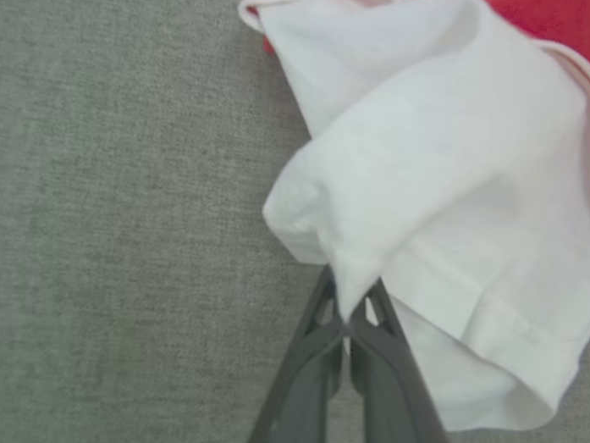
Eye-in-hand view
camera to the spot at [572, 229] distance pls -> approx. 11.0 centimetres
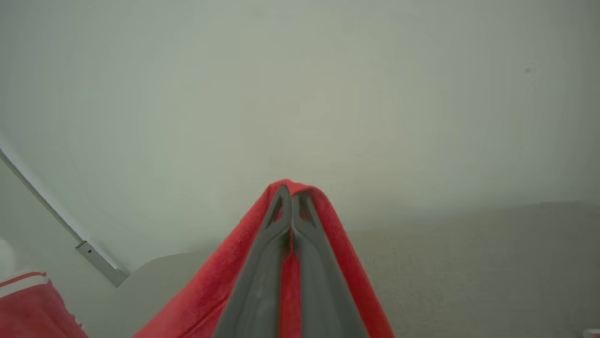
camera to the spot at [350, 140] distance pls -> approx. 51.7 centimetres
